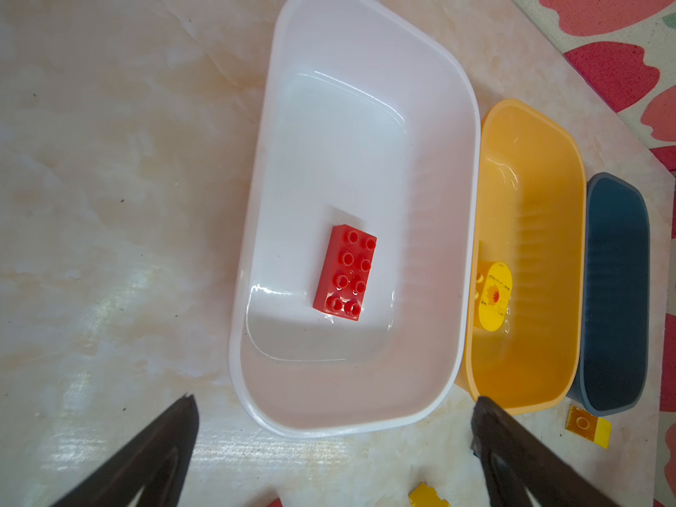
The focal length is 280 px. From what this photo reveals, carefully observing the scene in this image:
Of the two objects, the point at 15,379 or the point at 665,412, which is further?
the point at 665,412

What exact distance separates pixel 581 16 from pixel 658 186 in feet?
1.247

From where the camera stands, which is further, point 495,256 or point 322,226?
point 495,256

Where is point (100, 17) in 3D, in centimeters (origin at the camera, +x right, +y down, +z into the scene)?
(-14.2, -13.2, 16.5)

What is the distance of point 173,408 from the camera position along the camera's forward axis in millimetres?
84

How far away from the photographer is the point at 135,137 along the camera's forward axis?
17.3 cm

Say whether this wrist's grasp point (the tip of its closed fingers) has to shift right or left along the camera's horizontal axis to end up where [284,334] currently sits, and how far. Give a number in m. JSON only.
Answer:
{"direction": "left", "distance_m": 0.038}

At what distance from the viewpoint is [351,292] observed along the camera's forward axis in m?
0.217

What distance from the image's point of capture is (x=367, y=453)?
0.817 ft

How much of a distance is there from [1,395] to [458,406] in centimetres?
34.8

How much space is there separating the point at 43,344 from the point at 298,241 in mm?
156

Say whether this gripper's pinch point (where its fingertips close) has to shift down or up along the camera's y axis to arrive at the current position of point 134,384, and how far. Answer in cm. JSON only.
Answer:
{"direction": "down", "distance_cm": 2.5}

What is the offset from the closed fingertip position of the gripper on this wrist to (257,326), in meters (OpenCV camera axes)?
(-0.056, -0.001, 0.108)

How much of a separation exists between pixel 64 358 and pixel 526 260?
1.348 feet

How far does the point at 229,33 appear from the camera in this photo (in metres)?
0.198

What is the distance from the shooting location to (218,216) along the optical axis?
0.194 m

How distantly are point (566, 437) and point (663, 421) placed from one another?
384 mm

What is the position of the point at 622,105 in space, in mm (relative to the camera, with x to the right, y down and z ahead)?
(508, -247, 507)

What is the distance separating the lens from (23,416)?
15.0cm

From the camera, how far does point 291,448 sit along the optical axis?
0.715 ft

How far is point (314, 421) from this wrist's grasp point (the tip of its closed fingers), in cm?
7.8

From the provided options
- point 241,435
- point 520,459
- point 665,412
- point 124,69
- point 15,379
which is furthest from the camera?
point 665,412

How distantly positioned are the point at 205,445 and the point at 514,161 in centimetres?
38.4

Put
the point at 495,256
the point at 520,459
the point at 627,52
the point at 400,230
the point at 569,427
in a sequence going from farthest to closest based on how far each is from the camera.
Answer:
the point at 627,52
the point at 569,427
the point at 495,256
the point at 400,230
the point at 520,459

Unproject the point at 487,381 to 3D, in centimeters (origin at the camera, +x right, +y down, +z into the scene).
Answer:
(14.6, 11.7, 28.1)

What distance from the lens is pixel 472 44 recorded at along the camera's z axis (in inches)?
12.49

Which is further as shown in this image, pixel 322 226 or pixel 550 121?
pixel 550 121
